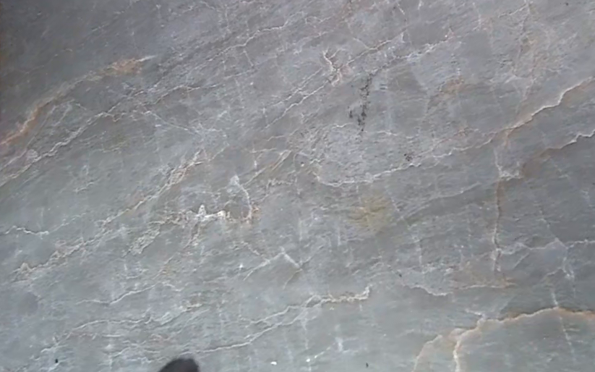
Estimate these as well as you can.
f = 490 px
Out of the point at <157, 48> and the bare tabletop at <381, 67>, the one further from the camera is the point at <157, 48>.
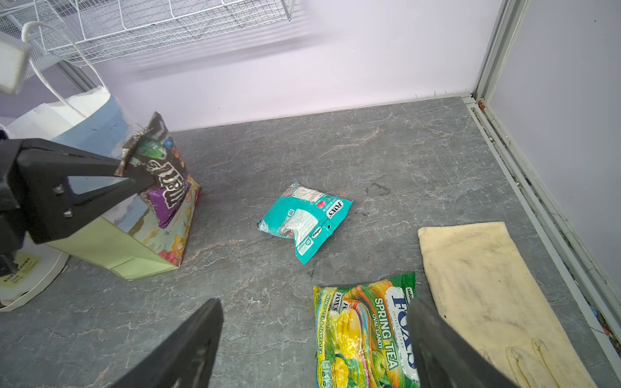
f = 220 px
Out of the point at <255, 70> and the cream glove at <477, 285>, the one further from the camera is the point at <255, 70>.
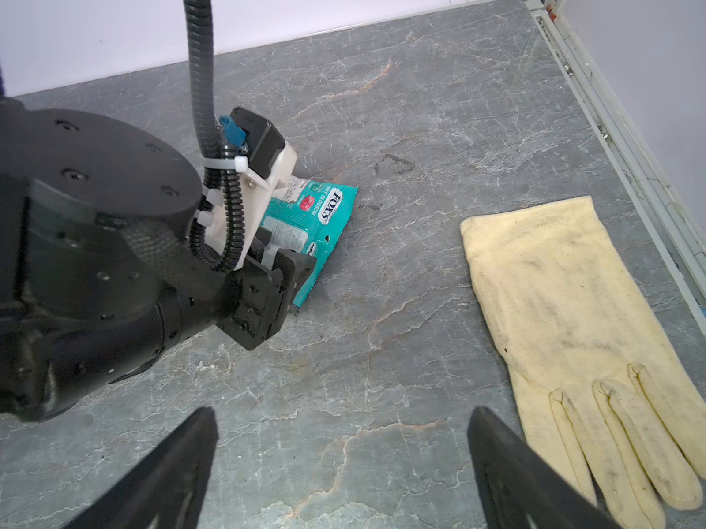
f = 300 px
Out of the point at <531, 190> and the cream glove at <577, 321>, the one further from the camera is the point at <531, 190>.
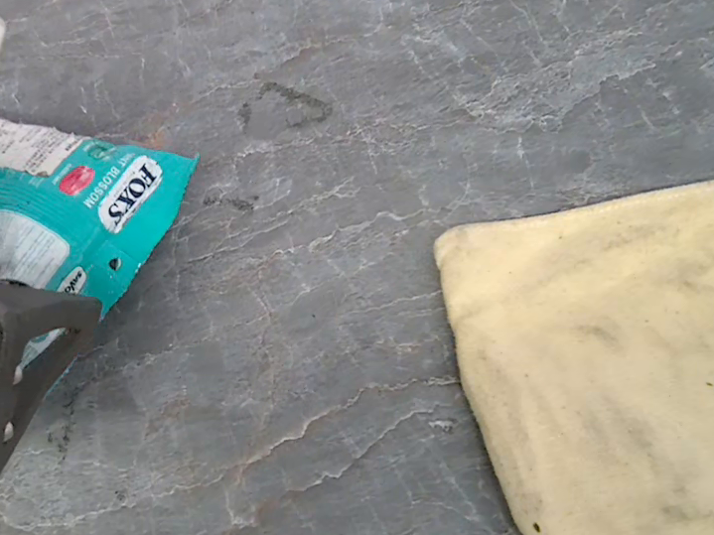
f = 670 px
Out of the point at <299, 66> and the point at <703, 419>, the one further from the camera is the point at <299, 66>.
